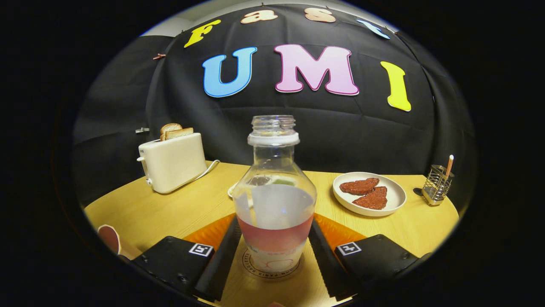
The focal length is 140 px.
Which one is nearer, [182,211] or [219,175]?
[182,211]

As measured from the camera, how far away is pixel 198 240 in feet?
0.267

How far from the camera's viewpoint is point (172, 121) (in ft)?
2.339

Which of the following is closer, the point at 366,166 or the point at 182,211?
the point at 182,211

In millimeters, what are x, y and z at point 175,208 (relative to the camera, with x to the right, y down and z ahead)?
(-246, 139, 254)

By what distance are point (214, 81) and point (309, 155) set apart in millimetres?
642

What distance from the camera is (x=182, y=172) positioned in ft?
1.230

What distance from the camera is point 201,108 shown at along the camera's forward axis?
0.633 metres

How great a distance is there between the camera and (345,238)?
0.084 meters

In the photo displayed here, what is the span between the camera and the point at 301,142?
569 millimetres

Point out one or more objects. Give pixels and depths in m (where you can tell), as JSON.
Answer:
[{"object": "round coaster", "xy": [272, 271]}, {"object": "wooden table", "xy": [179, 209], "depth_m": 0.254}, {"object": "cup", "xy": [108, 238]}, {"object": "bottle", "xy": [275, 200], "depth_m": 0.084}]

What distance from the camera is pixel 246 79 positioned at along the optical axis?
1.750 feet

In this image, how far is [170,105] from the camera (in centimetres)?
67.9

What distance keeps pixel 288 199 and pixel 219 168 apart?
52.0 cm

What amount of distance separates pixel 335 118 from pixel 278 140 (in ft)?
1.675

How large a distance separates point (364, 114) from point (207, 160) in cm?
81.8

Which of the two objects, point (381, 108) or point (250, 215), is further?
point (381, 108)

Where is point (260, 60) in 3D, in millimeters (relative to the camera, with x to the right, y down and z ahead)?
(-73, -518, 487)
